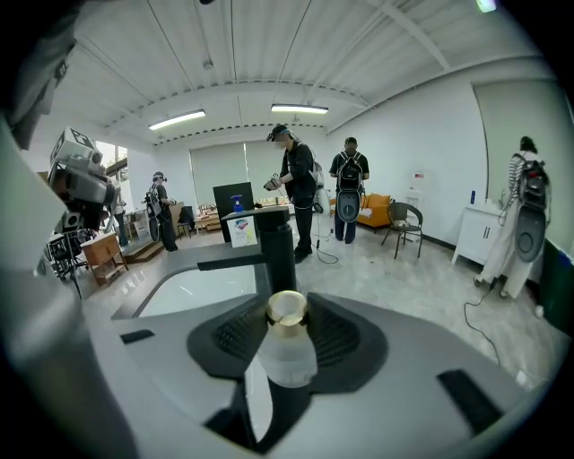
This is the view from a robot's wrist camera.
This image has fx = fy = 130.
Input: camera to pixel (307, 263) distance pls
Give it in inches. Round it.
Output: 67in
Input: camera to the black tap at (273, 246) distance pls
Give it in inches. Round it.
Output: 7in
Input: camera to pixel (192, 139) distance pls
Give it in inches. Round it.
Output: 120in
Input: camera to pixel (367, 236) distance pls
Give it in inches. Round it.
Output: 88in
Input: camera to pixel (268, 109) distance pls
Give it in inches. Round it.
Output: 100in
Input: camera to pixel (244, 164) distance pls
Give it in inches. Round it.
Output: 148in
